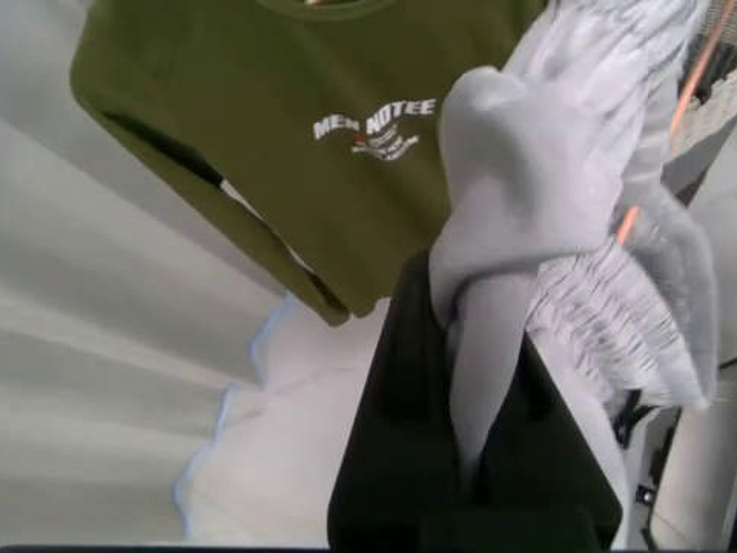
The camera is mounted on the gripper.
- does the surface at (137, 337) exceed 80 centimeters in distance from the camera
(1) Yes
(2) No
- (1) Yes
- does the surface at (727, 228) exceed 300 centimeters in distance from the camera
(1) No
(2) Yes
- (1) No
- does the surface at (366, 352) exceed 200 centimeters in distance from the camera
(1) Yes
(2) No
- (2) No
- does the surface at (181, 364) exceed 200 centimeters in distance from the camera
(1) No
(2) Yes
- (1) No
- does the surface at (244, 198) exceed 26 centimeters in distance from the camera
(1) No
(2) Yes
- (2) Yes
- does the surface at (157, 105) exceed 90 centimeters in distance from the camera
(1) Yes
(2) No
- (2) No
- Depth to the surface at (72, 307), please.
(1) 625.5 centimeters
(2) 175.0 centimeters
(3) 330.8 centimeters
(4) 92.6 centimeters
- (4) 92.6 centimeters
